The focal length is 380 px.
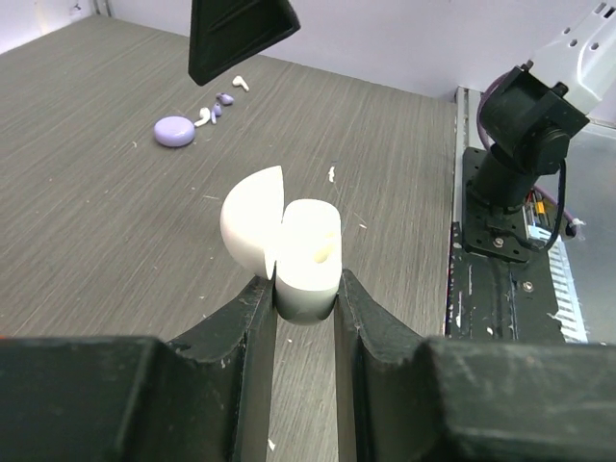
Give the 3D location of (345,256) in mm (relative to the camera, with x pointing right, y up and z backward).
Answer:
(37, -24, -382)

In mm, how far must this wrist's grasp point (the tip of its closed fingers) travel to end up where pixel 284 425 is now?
170

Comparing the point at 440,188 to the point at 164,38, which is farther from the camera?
the point at 164,38

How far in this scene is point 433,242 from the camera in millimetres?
410

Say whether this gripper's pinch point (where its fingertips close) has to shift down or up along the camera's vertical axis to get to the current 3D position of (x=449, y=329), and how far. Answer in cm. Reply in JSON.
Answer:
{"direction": "down", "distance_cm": 7.1}

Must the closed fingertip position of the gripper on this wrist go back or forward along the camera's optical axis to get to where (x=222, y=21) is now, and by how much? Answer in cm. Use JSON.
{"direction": "forward", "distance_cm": 6.5}

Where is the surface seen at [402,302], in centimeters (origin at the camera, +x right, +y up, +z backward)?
(8.8, -6.6, -35.1)

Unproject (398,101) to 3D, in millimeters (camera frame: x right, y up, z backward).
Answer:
(150, 215, -619)

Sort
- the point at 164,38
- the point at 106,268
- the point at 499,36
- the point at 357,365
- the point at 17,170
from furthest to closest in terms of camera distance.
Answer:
the point at 164,38 > the point at 499,36 > the point at 17,170 > the point at 106,268 > the point at 357,365

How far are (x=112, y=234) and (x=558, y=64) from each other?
0.449 metres

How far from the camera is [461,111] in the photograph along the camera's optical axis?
0.619 metres

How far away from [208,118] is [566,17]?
560 mm

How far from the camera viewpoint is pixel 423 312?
0.346 meters

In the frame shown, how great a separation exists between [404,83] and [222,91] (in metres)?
0.342

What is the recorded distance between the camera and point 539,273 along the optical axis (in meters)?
0.390

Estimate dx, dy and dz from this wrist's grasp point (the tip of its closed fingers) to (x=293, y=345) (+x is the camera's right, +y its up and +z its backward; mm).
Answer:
(-10, -76, -161)

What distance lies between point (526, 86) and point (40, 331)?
0.482m

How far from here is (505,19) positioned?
0.589 m

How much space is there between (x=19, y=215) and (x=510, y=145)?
1.615ft

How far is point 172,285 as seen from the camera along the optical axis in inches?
13.23

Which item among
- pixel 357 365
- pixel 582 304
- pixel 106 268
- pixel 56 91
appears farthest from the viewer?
pixel 56 91

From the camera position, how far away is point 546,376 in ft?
0.106

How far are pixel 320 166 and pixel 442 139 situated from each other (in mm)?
207

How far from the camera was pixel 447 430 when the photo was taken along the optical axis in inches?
1.41

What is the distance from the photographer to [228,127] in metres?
0.512

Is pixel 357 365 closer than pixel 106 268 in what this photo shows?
Yes

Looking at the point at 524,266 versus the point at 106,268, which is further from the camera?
the point at 524,266
